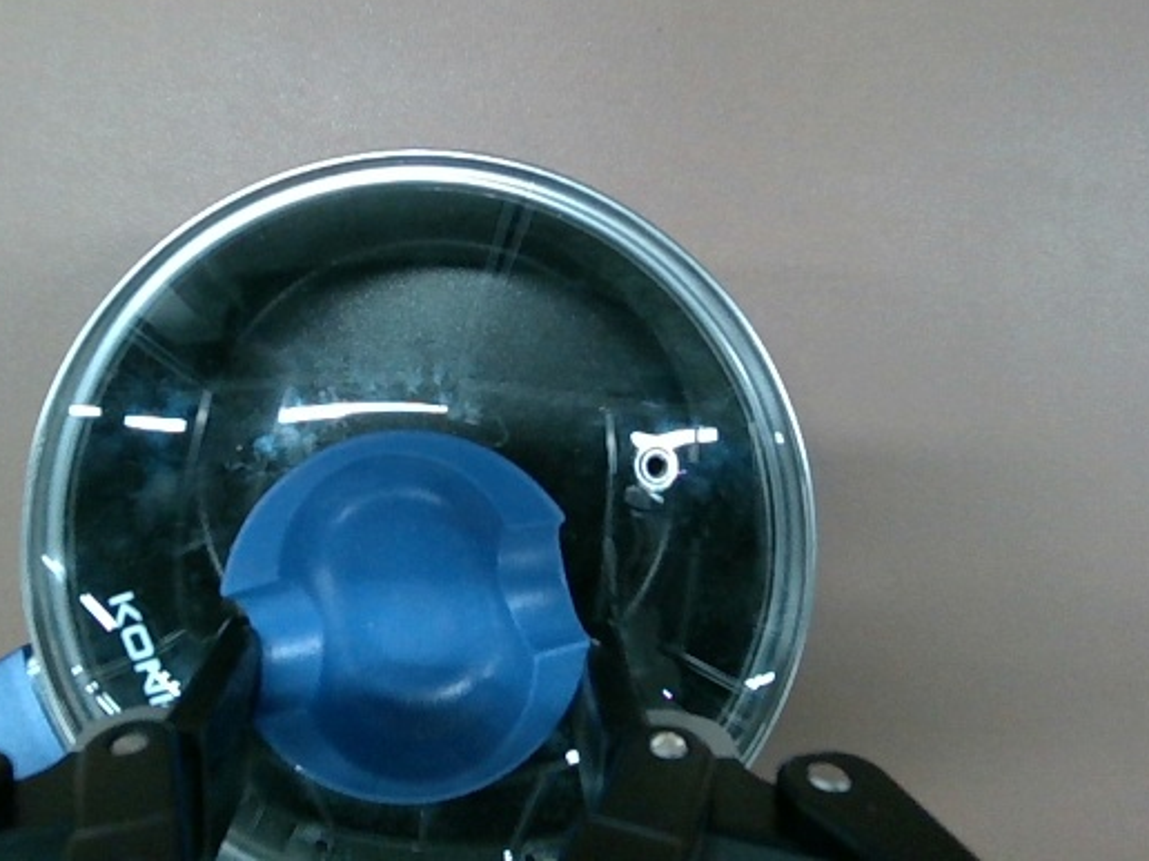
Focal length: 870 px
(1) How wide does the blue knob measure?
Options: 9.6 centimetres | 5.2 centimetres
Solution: 5.2 centimetres
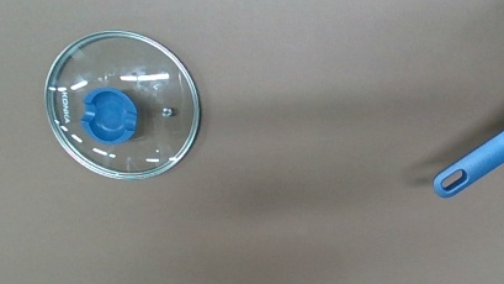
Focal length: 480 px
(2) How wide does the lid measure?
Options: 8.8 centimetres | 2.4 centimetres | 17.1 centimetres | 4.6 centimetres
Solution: 17.1 centimetres
